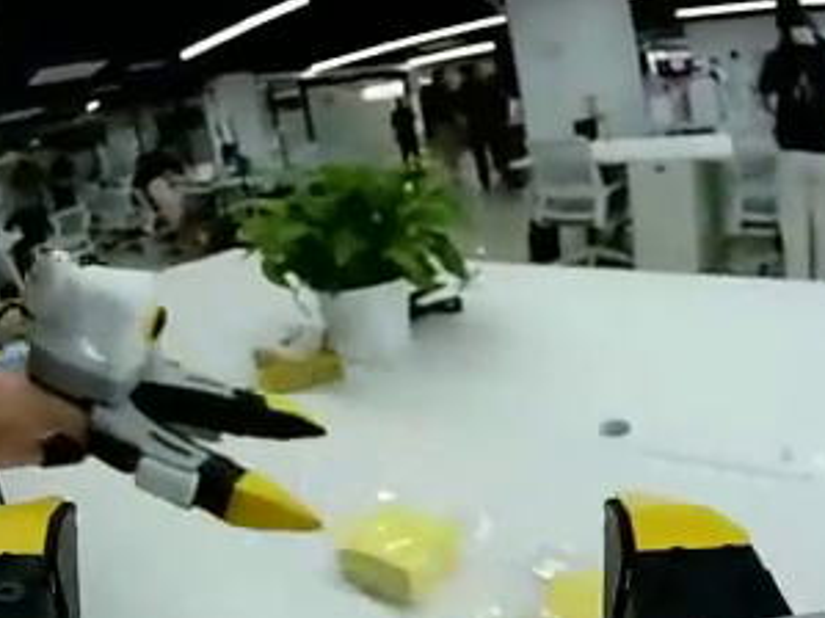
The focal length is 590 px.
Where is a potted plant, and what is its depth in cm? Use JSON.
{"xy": [362, 235], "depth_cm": 85.8}
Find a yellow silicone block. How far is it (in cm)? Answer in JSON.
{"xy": [398, 550], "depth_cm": 42.7}
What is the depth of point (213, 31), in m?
5.219
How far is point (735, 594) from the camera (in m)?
0.065
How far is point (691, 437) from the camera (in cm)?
53.1
